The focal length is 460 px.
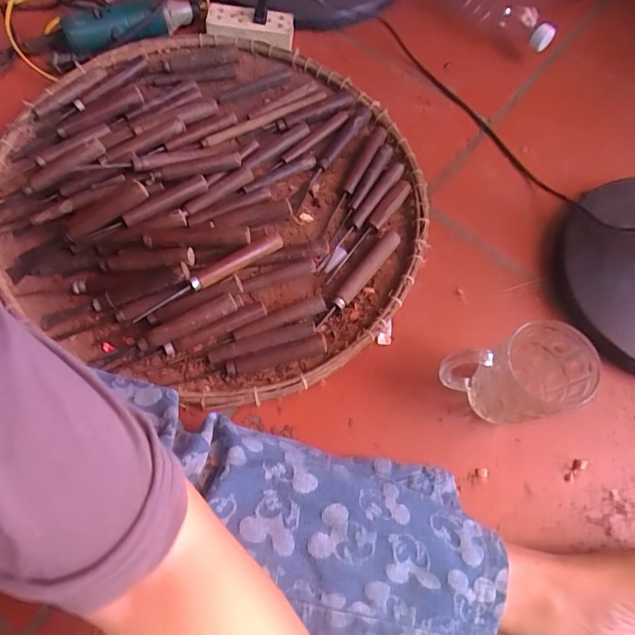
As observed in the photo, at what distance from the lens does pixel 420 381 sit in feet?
1.662

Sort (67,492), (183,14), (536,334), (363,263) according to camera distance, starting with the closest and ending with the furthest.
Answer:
1. (67,492)
2. (536,334)
3. (363,263)
4. (183,14)

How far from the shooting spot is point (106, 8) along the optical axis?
62.2 cm

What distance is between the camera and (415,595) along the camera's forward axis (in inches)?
14.38

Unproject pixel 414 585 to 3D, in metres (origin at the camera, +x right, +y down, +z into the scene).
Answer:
(0.077, 0.212, 0.366)

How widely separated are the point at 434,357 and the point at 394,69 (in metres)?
0.406

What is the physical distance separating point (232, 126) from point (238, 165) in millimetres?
69

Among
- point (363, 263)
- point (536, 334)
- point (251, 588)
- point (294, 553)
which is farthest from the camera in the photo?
point (363, 263)

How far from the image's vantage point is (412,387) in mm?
504

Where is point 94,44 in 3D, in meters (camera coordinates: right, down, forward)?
(-0.303, -0.371, 0.625)

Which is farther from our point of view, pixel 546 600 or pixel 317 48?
pixel 317 48

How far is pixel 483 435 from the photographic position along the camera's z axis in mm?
485

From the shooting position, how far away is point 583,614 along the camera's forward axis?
0.368 m

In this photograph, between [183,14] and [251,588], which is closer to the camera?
[251,588]

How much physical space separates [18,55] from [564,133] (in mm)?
801

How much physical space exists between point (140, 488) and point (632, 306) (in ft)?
1.729

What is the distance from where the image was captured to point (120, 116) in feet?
1.936

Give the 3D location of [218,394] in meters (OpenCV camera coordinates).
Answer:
(-0.100, 0.078, 0.464)

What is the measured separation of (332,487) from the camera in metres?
0.375

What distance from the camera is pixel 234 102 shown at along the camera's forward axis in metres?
0.635

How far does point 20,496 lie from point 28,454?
1.4cm

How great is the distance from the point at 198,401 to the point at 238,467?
12.7 centimetres
